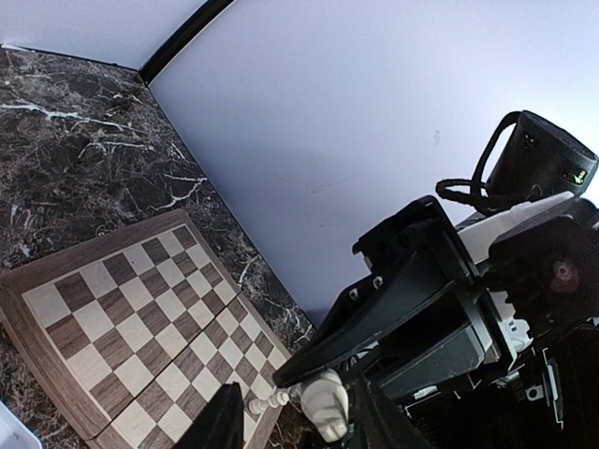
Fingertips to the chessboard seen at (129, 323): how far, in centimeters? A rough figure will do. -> Roughly 23 centimeters
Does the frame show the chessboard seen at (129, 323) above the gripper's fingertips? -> Yes
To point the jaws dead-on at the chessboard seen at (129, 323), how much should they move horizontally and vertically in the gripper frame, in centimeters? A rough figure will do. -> 15 centimeters to the left / 10 centimeters down
